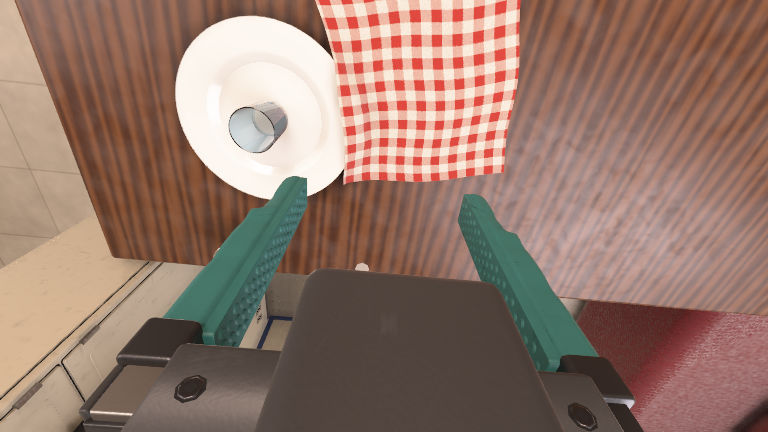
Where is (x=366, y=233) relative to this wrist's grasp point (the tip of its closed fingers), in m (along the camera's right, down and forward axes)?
(-0.032, 0.040, 0.410)

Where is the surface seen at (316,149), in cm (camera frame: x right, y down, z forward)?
(-10.5, -10.4, 49.6)

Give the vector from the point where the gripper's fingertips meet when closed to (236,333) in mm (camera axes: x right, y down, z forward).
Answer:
(-42, 41, -80)

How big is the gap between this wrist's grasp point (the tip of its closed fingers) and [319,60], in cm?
33.9

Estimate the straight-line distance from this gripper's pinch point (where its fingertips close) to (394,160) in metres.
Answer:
0.352

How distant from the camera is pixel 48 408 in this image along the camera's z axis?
1.481 feet

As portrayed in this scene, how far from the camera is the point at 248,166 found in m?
0.506

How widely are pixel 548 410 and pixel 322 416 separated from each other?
0.023 m

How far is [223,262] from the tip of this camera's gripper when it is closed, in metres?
0.090

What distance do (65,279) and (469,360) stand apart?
81.9 cm

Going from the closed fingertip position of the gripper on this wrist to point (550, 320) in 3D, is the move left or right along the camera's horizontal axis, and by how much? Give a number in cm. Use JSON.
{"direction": "right", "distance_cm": 4.6}

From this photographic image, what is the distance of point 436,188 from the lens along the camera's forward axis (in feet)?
1.752

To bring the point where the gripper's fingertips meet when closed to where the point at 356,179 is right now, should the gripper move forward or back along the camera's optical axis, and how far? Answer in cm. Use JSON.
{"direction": "forward", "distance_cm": 35.2}

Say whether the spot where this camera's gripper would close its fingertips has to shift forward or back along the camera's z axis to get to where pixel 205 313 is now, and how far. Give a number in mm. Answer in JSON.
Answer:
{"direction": "back", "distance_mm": 89}

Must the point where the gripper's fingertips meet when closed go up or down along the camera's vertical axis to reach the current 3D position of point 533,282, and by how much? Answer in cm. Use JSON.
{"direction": "down", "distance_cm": 3.0}

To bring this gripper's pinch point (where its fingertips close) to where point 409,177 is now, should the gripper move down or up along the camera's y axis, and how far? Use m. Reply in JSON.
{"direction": "up", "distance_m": 0.055}

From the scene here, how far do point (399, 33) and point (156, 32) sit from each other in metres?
0.327

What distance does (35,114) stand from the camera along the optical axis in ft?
4.014

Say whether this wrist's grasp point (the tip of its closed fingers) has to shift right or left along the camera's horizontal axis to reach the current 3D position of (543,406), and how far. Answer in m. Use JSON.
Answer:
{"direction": "right", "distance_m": 0.017}

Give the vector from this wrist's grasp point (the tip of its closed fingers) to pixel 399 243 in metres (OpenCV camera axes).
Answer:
(0.028, 0.059, 0.420)
